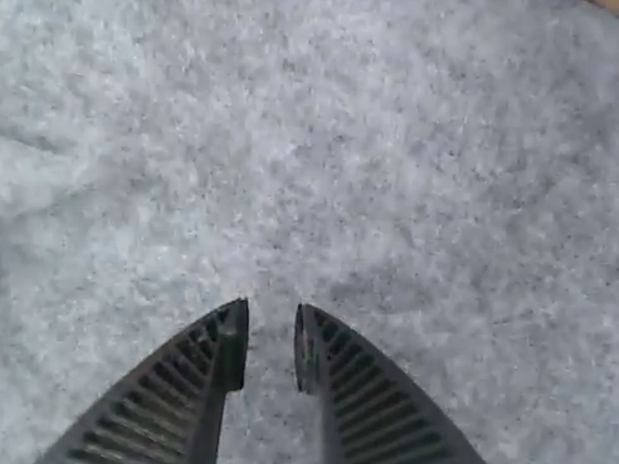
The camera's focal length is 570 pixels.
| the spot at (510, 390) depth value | 17.2 cm |
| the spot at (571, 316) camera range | 17.6 cm |
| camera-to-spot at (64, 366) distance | 16.3 cm |
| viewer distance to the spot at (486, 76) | 18.5 cm |
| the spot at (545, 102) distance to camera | 18.5 cm |
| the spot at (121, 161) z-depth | 17.1 cm |
